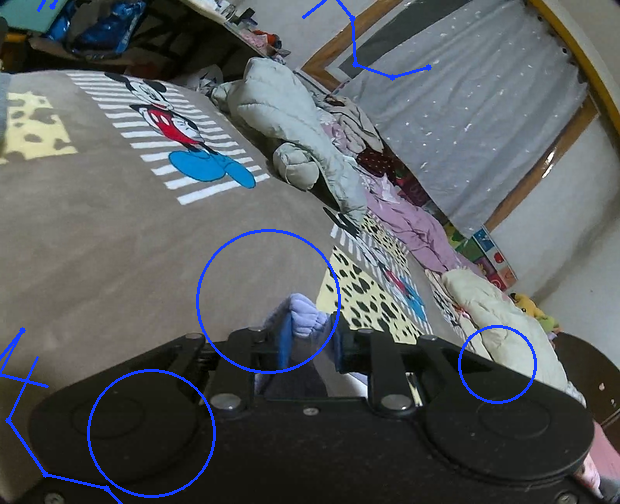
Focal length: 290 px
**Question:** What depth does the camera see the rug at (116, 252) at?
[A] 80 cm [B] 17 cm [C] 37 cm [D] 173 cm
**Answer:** B

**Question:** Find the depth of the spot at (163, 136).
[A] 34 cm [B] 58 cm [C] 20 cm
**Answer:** A

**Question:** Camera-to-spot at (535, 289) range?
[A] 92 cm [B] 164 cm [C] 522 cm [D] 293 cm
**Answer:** B

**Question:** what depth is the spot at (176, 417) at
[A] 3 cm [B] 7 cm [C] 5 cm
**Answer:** C

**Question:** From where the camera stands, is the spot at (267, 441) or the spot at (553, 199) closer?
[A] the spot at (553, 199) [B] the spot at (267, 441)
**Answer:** B

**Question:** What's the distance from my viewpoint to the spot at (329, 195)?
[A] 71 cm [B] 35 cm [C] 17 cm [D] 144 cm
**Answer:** A

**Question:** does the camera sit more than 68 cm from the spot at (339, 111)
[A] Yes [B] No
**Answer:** A

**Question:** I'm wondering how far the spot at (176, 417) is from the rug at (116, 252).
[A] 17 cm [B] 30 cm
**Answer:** A

